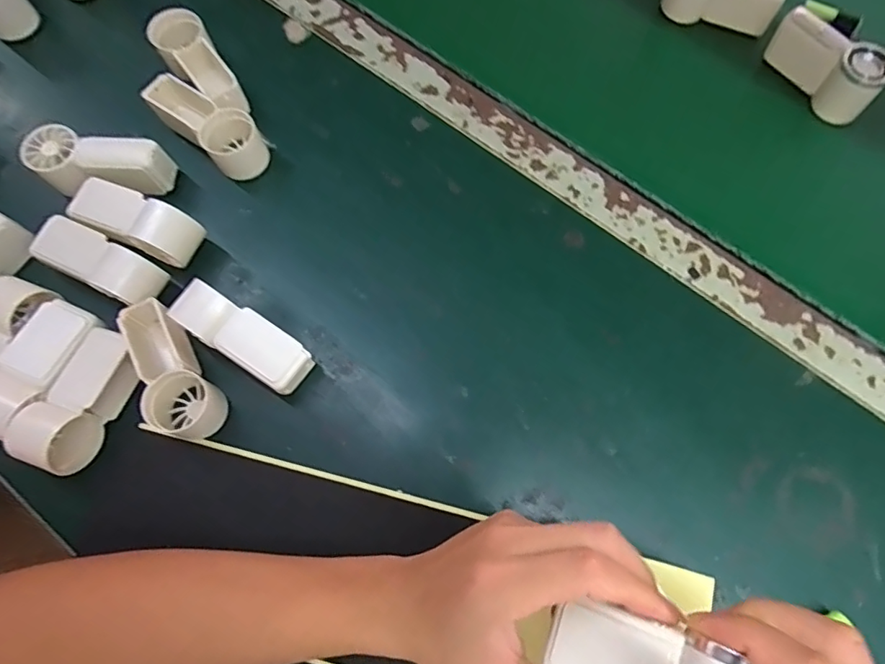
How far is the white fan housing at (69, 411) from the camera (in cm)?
33.1
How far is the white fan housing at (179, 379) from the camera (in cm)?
34.1
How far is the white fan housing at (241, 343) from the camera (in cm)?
34.9
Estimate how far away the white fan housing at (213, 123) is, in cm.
39.6
